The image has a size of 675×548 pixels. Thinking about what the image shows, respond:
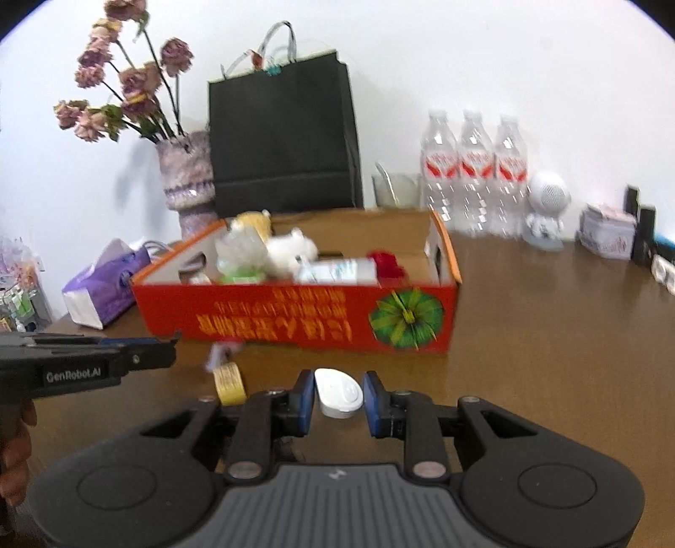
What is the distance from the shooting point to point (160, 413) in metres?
0.223

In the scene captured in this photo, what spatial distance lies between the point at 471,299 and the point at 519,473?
313 millimetres

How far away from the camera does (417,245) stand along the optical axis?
1.452 feet

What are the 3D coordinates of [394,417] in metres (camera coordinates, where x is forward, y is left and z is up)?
(0.091, -0.017, -0.035)

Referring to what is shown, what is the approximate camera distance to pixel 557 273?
37.6 centimetres

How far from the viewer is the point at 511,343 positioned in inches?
10.29

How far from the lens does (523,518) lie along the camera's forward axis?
3.7 centimetres

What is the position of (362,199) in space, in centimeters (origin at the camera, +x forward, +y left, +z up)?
(54.2, -4.3, 18.8)

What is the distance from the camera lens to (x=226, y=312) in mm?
279

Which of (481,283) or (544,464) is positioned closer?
(544,464)

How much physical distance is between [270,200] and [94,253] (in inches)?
33.07

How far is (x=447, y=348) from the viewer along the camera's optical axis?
0.835ft

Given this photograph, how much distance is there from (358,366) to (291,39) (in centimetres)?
60.3

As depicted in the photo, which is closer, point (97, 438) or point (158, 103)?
point (97, 438)

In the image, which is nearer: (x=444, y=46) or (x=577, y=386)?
(x=577, y=386)

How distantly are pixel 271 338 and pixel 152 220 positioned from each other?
2.250 feet

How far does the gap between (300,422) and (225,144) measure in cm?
53.5

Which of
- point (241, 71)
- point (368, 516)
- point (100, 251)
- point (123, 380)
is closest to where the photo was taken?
point (368, 516)

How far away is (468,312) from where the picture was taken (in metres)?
0.316

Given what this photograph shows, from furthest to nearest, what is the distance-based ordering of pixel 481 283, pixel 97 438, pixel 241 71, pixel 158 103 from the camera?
pixel 241 71 → pixel 158 103 → pixel 481 283 → pixel 97 438

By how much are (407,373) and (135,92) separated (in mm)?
588

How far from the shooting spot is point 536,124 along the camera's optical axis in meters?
0.420

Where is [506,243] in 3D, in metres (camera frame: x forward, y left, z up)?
(0.489, -0.295, 0.106)
